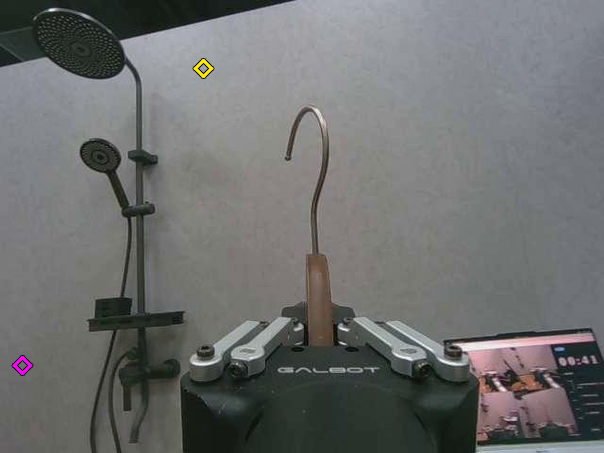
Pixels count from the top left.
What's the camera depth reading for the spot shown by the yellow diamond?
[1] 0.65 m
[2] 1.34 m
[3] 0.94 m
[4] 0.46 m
2
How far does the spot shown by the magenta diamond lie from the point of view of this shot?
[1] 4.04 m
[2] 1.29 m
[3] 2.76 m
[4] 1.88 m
2
